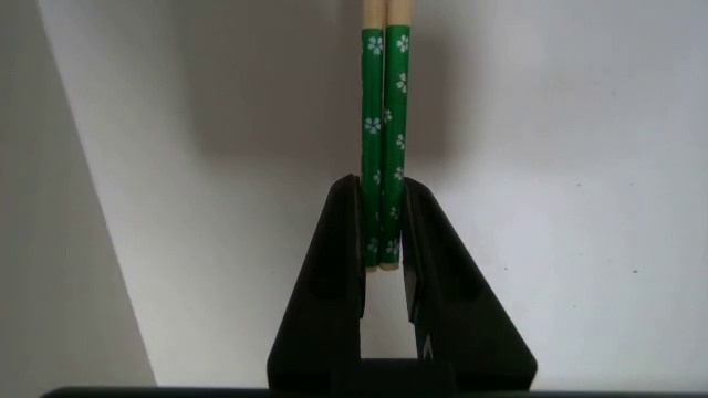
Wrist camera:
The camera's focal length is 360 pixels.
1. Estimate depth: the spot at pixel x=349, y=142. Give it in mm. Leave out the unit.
142
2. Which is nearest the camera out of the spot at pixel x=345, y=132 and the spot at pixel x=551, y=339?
spot at pixel x=345, y=132
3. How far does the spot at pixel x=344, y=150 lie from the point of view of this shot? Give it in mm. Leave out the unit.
143
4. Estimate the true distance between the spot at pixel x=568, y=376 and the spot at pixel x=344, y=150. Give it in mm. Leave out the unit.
174
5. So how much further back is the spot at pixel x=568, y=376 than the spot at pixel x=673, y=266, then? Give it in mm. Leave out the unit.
33
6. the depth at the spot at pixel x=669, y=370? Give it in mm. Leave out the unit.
190
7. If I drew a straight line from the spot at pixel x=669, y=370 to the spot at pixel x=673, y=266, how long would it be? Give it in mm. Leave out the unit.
71
